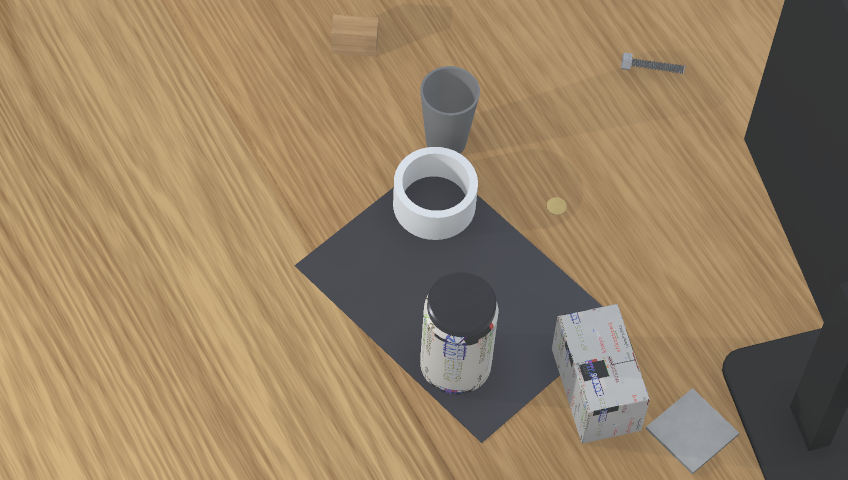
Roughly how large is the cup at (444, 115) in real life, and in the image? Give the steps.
True size ~ 9.4 cm
Edges: (438, 146), (455, 67)
Size in pixels = sqrt((455 - 438)**2 + (146 - 67)**2) = 81 px
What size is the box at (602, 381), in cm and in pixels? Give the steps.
True size ~ 13.8 cm
Edges: (580, 311), (619, 434)
Size in pixels = sqrt((619 - 580)**2 + (434 - 311)**2) = 129 px
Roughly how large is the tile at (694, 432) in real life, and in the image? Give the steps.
True size ~ 7.0 cm
Edges: (669, 407), (715, 453)
Size in pixels = sqrt((715 - 669)**2 + (453 - 407)**2) = 65 px
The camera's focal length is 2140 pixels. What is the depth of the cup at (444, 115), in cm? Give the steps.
Depth = focal length * true size / size in pixels = 2140 * 9.4 / 81 = 248.3 cm
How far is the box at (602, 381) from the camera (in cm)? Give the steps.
Depth = focal length * true size / size in pixels = 2140 * 13.8 / 129 = 228.9 cm
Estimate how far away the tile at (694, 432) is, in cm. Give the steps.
Depth = focal length * true size / size in pixels = 2140 * 7.0 / 65 = 230.5 cm
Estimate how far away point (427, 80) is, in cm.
242.2
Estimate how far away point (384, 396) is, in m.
3.103
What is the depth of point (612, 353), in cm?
227.5
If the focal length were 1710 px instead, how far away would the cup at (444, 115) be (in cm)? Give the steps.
Depth = focal length * true size / size in pixels = 1710 * 9.4 / 81 = 198.4 cm
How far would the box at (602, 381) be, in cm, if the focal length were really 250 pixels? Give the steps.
Depth = focal length * true size / size in pixels = 250 * 13.8 / 129 = 26.7 cm
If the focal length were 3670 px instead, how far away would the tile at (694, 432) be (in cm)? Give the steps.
Depth = focal length * true size / size in pixels = 3670 * 7.0 / 65 = 395.2 cm
